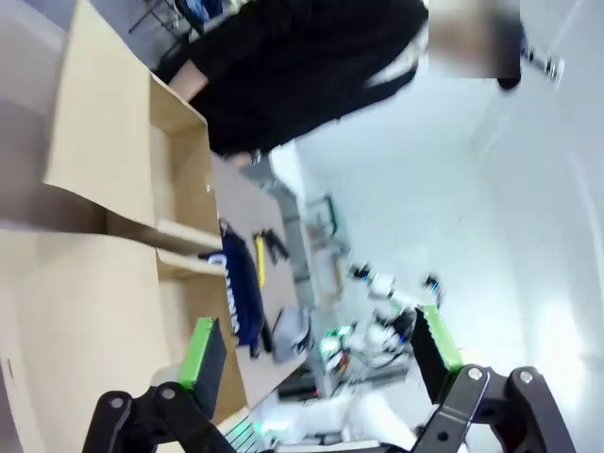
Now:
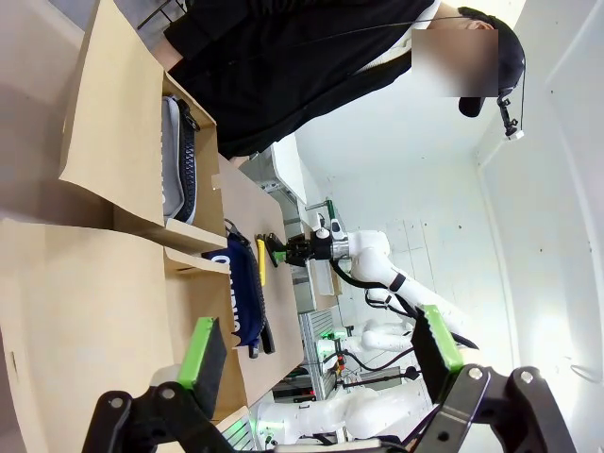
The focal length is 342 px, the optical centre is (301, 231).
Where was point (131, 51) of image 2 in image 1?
[117, 56]
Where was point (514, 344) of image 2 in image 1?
[519, 335]
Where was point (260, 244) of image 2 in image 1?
[258, 244]
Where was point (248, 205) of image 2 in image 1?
[245, 204]
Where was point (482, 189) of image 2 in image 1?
[481, 180]
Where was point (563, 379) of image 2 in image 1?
[569, 368]
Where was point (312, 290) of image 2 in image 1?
[314, 287]
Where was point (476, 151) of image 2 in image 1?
[473, 142]
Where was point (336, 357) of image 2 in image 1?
[339, 355]
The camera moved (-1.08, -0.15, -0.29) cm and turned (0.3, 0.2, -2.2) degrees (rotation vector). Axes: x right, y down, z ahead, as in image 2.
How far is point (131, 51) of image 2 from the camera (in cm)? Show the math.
In image 1: (117, 56)
Lens distortion: too large to triangulate
Estimated depth ≈ 32.4 cm
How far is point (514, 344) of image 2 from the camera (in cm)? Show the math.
In image 1: (519, 335)
Lens distortion: too large to triangulate
Estimated depth ≈ 287.3 cm
